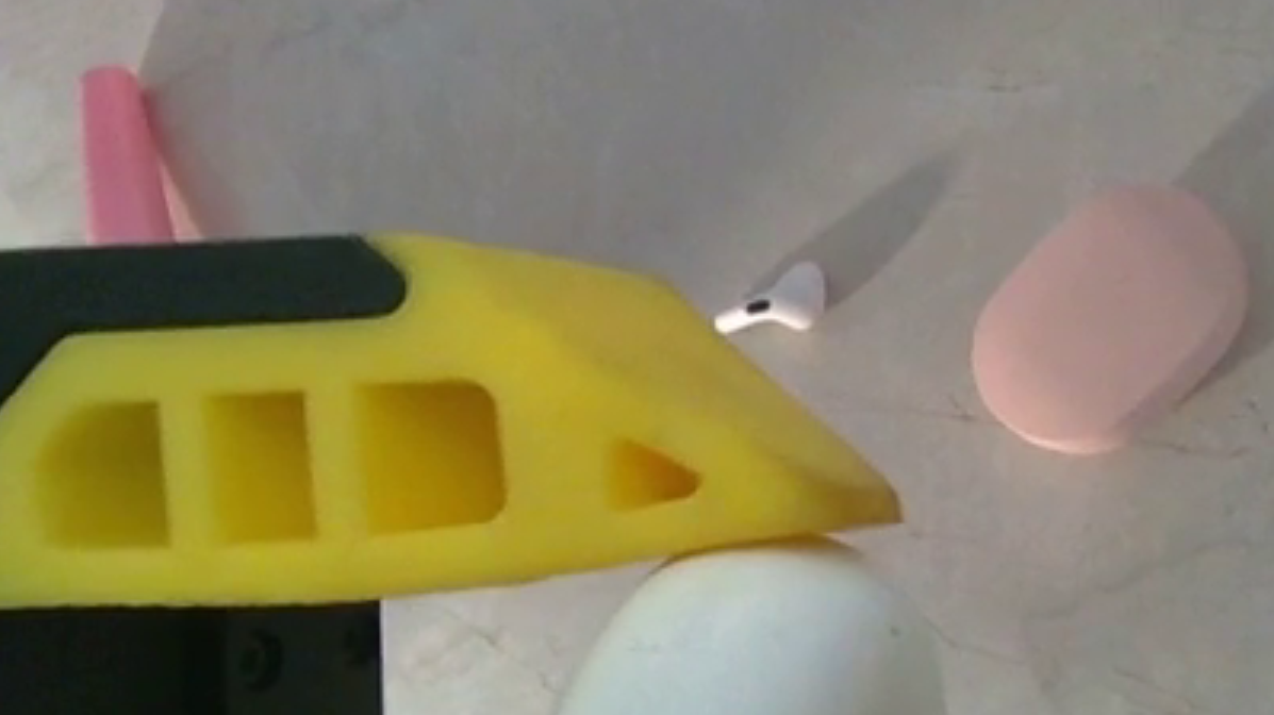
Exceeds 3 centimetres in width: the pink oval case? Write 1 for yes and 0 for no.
1
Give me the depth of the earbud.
The depth is 30.6 centimetres.
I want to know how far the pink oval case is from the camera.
25.1 centimetres, roughly.
